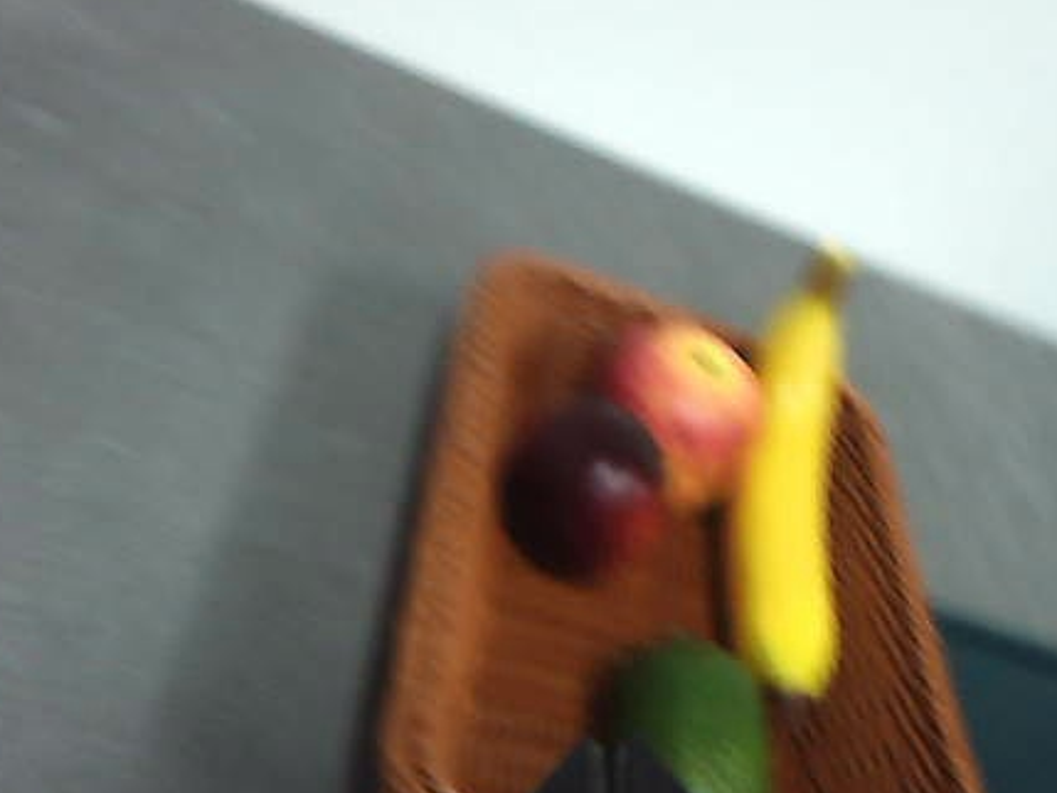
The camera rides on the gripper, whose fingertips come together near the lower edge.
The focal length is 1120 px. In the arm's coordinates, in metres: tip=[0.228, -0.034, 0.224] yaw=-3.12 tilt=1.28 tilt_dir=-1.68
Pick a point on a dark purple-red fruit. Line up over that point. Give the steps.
Dark purple-red fruit: at (582, 486)
Spot straight below the gripper: below the picture
Offset right in the picture ~ 0.046 m
Offset up in the picture ~ 0.234 m
Picture right, in the arm's axes = (cos(yaw), sin(yaw)) = (cos(-3.12), sin(-3.12)) = (-1.000, -0.022)
Picture up, in the arm's axes = (-sin(yaw), cos(yaw)) = (0.022, -1.000)
Move = offset right * picture right + offset up * picture up = 0.046 * (-1.000, -0.022) + 0.234 * (0.022, -1.000) = (-0.041, -0.235) m
Goal = tip + move = (0.228, -0.034) + (-0.041, -0.235) = (0.187, -0.269) m
Distance to move = sqrt((-0.041)**2 + (-0.235)**2) = 0.239 m
Lined up before moving (within 0.02 m)? 0.239 >= 0.02, so no
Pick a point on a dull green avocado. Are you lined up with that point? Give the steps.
Dull green avocado: at (696, 730)
Spot straight below the gripper: below the picture
Offset right in the picture ~ 0.085 m
Offset up in the picture ~ 0.139 m
Picture right, in the arm's axes = (cos(yaw), sin(yaw)) = (cos(-3.12), sin(-3.12)) = (-1.000, -0.022)
Picture up, in the arm's axes = (-sin(yaw), cos(yaw)) = (0.022, -1.000)
Move = offset right * picture right + offset up * picture up = 0.085 * (-1.000, -0.022) + 0.139 * (0.022, -1.000) = (-0.082, -0.141) m
Goal = tip + move = (0.228, -0.034) + (-0.082, -0.141) = (0.146, -0.175) m
Distance to move = sqrt((-0.082)**2 + (-0.141)**2) = 0.163 m
Lined up (within 0.02 m)? 0.163 >= 0.02, so no
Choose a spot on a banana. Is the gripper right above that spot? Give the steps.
Banana: at (784, 503)
Spot straight below the gripper: below the picture
Offset right in the picture ~ 0.136 m
Offset up in the picture ~ 0.276 m
Picture right, in the arm's axes = (cos(yaw), sin(yaw)) = (cos(-3.12), sin(-3.12)) = (-1.000, -0.022)
Picture up, in the arm's axes = (-sin(yaw), cos(yaw)) = (0.022, -1.000)
Move = offset right * picture right + offset up * picture up = 0.136 * (-1.000, -0.022) + 0.276 * (0.022, -1.000) = (-0.130, -0.279) m
Goal = tip + move = (0.228, -0.034) + (-0.130, -0.279) = (0.098, -0.313) m
Distance to move = sqrt((-0.130)**2 + (-0.279)**2) = 0.308 m
Lined up (within 0.02 m)? 0.308 >= 0.02, so no
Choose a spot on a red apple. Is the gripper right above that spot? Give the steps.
Red apple: at (681, 400)
Spot straight below the gripper: below the picture
Offset right in the picture ~ 0.080 m
Offset up in the picture ~ 0.287 m
Picture right, in the arm's axes = (cos(yaw), sin(yaw)) = (cos(-3.12), sin(-3.12)) = (-1.000, -0.022)
Picture up, in the arm's axes = (-sin(yaw), cos(yaw)) = (0.022, -1.000)
Move = offset right * picture right + offset up * picture up = 0.080 * (-1.000, -0.022) + 0.287 * (0.022, -1.000) = (-0.074, -0.289) m
Goal = tip + move = (0.228, -0.034) + (-0.074, -0.289) = (0.154, -0.323) m
Distance to move = sqrt((-0.074)**2 + (-0.289)**2) = 0.298 m
Lined up (within 0.02 m)? 0.298 >= 0.02, so no
